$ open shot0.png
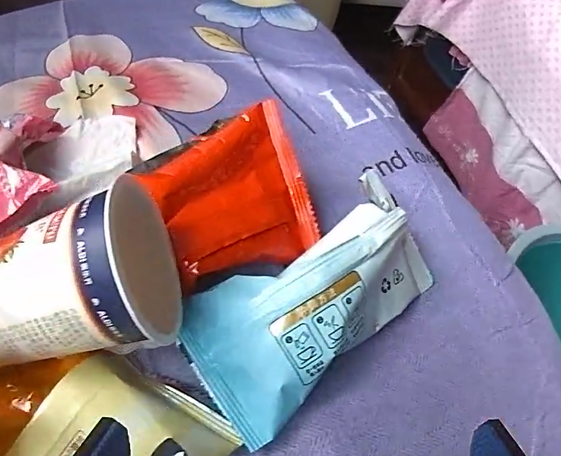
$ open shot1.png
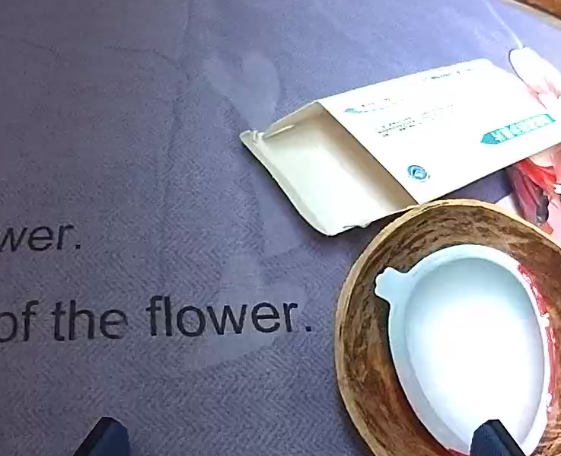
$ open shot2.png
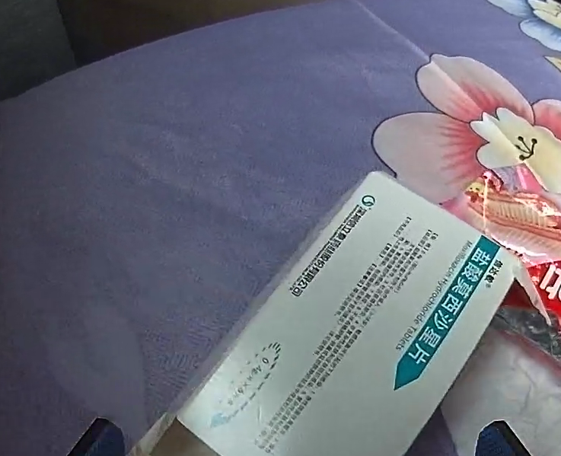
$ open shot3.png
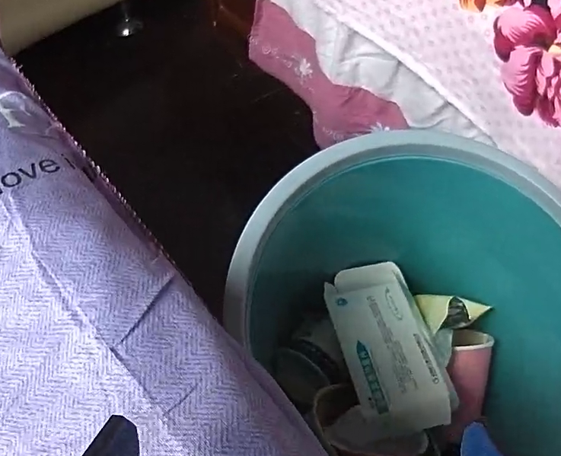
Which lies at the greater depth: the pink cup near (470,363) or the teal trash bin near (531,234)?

the pink cup

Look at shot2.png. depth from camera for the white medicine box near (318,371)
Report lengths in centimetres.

12.6 cm

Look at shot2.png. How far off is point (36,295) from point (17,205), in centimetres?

5.6 cm

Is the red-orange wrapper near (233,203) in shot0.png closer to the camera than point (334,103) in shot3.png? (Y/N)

Y

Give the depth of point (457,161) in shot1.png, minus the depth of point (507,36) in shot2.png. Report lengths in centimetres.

-12.9 cm

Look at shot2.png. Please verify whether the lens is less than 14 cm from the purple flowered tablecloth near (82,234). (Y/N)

N

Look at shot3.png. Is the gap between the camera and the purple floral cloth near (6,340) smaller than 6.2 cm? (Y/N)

N

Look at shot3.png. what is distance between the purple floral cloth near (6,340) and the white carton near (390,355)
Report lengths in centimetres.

24.2 cm

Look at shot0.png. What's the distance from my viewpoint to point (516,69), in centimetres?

57.1 cm

